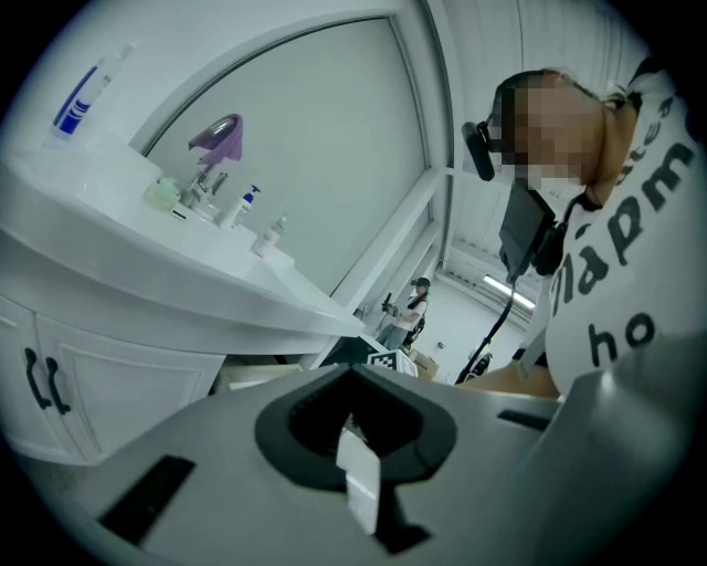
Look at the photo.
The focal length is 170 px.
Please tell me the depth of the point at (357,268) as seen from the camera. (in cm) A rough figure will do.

159

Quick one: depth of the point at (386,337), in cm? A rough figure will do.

207

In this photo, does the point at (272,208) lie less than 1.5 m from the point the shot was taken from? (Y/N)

Y

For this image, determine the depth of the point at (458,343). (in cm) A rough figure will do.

338

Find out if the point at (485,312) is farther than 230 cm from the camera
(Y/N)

Y

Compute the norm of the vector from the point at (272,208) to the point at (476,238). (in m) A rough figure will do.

3.19

